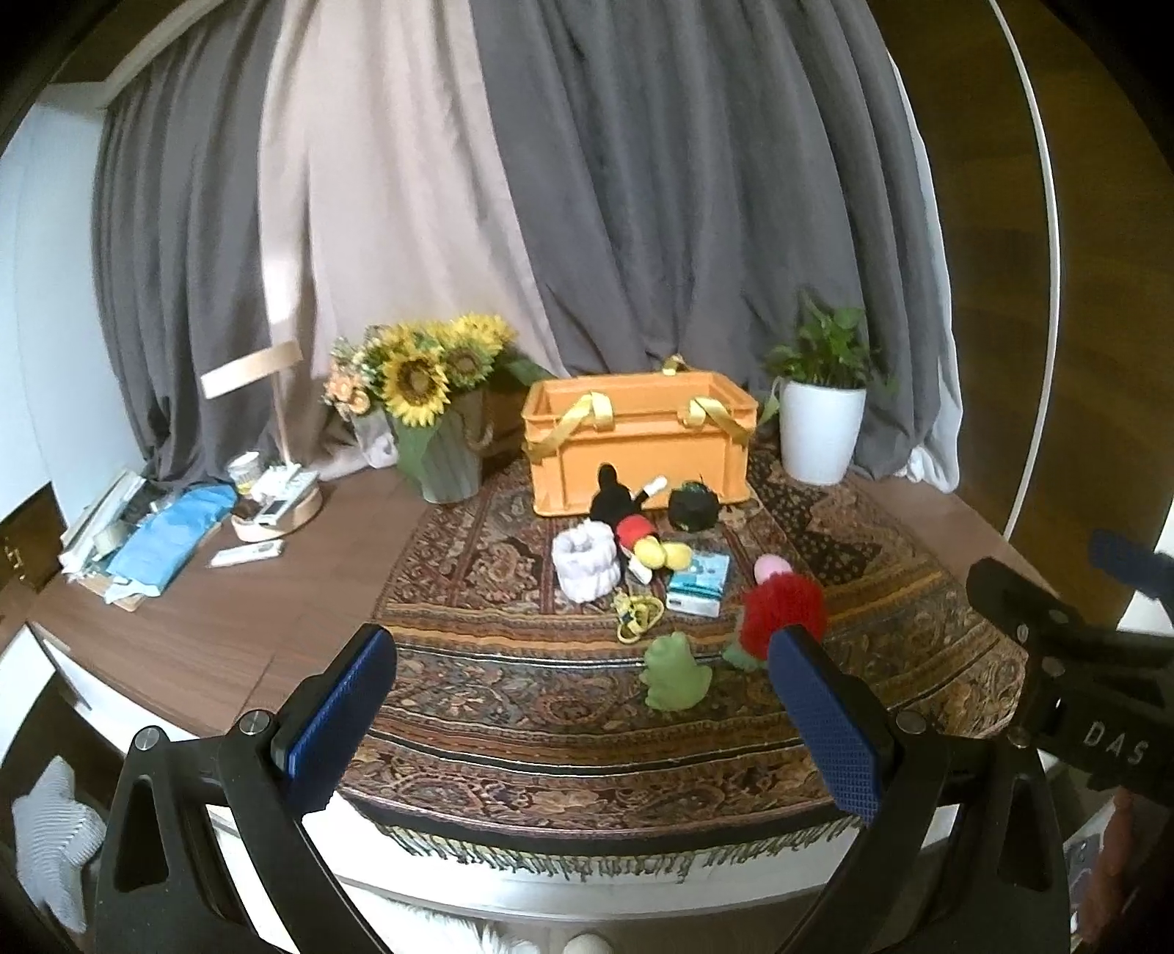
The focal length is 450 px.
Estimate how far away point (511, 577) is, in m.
0.494
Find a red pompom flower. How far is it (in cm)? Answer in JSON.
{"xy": [781, 605], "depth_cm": 33.4}
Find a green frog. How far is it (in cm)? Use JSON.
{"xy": [672, 672], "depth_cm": 32.5}
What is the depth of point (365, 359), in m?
0.513
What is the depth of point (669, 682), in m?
0.323
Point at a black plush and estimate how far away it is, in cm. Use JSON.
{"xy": [694, 505], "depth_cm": 52.0}
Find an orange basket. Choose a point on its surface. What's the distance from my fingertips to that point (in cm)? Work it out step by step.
Where the fingertips would meet: pixel (581, 615), depth ≈ 13.1 cm
Orange basket: pixel (638, 439), depth ≈ 55.2 cm
Ahead = object depth − fingertip depth = 55.2 − 13.1 = 42.1 cm
Right of the fingertips ≈ 7.1 cm
Down from the fingertips ≈ -10.7 cm
Straight-line distance = √(ahead² + right² + down²) = √(42.1² + 7.1² + (-10.7)²) = 44.0 cm
